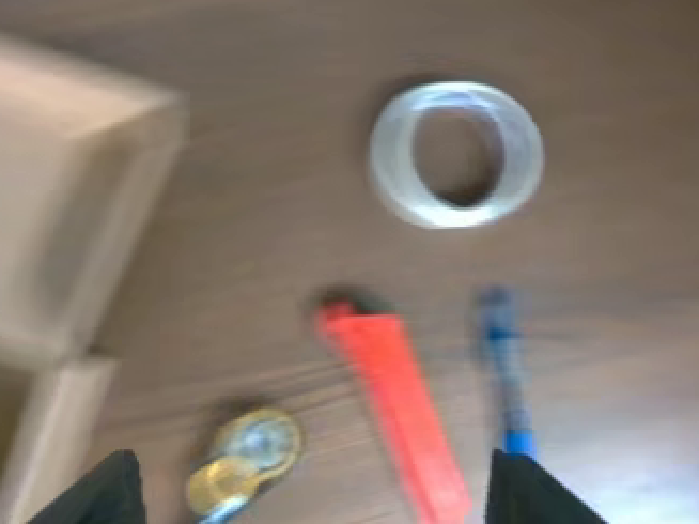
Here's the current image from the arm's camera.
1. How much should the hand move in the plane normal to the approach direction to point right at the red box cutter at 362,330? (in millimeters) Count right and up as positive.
(23, -157)
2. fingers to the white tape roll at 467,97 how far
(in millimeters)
394
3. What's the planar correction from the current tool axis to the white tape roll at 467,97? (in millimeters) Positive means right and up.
(93, -38)
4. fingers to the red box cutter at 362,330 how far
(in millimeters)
326
